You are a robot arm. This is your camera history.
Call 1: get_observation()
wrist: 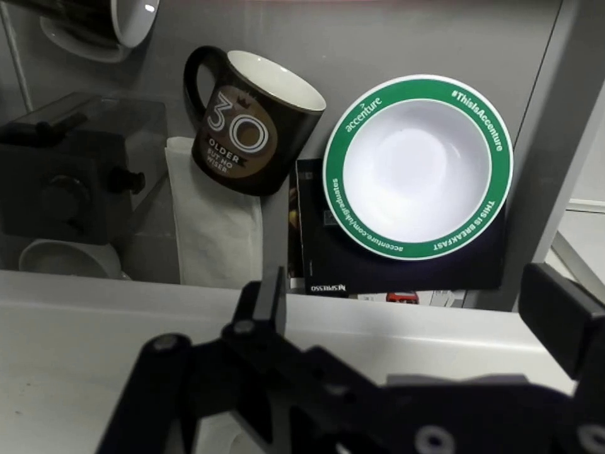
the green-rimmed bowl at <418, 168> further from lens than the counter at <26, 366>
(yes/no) yes
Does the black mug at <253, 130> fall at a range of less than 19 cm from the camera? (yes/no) no
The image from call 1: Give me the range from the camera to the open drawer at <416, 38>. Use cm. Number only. 37.7
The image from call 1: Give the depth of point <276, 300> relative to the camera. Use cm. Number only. 13.5
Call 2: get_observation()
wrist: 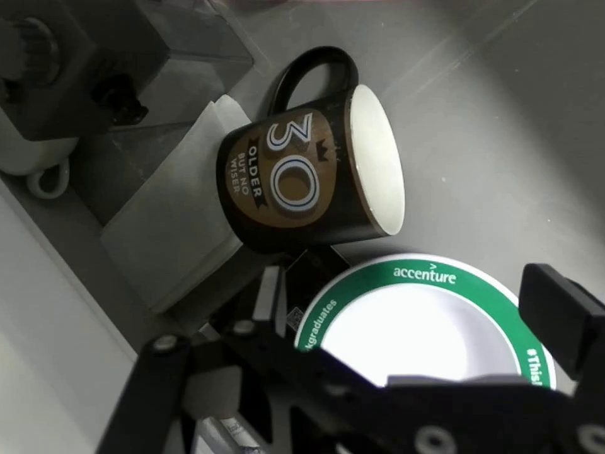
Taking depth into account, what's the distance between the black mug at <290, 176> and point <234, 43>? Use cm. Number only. 13.0
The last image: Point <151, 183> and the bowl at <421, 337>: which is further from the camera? point <151, 183>
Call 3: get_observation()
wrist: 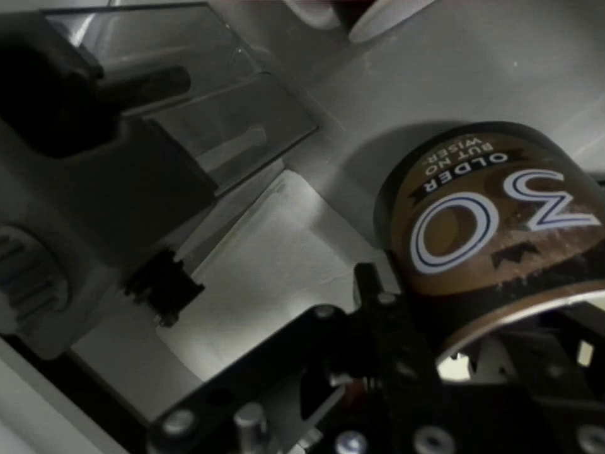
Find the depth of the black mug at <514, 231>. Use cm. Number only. 11.9
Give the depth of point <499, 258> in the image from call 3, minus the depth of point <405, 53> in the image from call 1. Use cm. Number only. -26.8
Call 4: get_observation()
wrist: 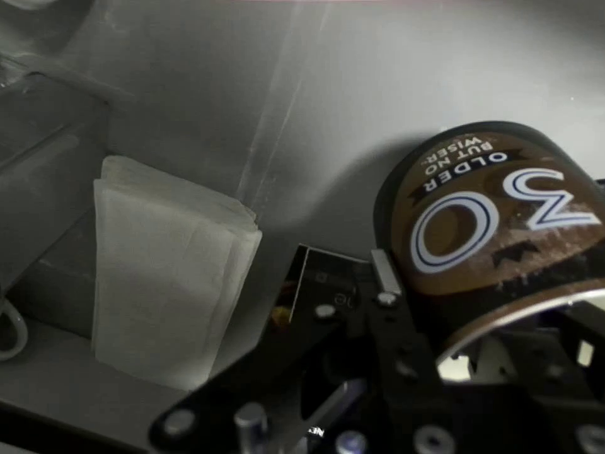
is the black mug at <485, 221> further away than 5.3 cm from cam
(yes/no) yes
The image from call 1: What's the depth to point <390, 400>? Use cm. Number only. 8.1
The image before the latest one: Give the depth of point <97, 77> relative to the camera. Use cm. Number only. 14.4
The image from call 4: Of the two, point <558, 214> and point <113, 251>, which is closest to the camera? point <558, 214>
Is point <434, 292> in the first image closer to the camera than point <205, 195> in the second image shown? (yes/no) no
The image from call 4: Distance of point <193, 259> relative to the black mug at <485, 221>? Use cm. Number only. 18.0
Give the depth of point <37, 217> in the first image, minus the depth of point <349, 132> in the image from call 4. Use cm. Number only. 9.7
